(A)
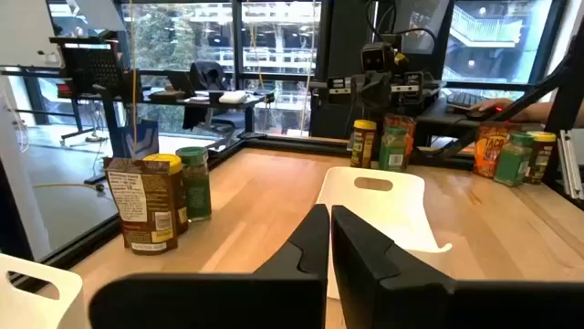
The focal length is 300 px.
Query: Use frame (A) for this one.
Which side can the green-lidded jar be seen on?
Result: Left.
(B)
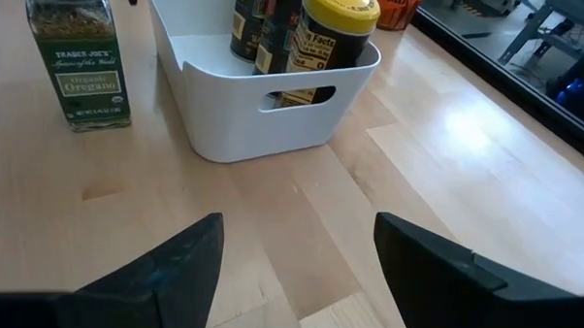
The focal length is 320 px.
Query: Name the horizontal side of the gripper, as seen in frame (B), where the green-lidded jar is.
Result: Left.
